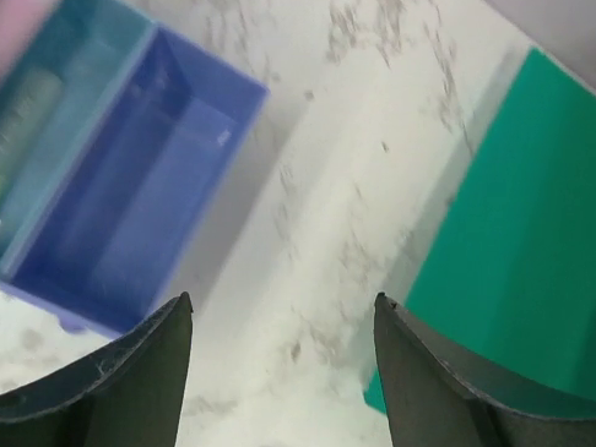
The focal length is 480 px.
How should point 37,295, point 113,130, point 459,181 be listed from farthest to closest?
point 459,181 > point 113,130 > point 37,295

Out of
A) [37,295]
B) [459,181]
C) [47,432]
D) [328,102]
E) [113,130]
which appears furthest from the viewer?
[459,181]

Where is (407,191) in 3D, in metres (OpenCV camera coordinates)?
(0.087, -0.025, 0.385)

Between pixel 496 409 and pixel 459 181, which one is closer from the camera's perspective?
pixel 496 409

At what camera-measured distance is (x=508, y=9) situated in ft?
1.39

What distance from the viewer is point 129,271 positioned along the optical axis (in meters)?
0.32

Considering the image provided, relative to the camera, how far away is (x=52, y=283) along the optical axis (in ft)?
0.98

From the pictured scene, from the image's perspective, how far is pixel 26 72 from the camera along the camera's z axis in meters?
0.30

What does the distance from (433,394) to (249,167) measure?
0.28m

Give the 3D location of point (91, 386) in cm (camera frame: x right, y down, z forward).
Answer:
(-3.6, 2.8, 8.0)

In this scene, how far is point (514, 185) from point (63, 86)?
33.0cm

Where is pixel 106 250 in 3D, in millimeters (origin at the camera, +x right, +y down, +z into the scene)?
(-127, 18, 313)

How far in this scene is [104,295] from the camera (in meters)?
0.31

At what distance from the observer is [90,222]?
31.2 centimetres

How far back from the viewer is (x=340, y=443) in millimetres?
345

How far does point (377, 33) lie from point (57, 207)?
10.91 inches

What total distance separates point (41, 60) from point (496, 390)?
1.087ft

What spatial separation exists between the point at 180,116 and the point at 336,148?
0.12 metres

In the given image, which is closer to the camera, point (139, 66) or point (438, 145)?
point (139, 66)

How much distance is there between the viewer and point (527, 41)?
43.7 centimetres

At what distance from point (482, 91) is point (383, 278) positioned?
0.615 ft

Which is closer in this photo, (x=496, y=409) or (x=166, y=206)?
(x=496, y=409)

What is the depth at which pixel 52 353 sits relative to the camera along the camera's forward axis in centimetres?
30.0
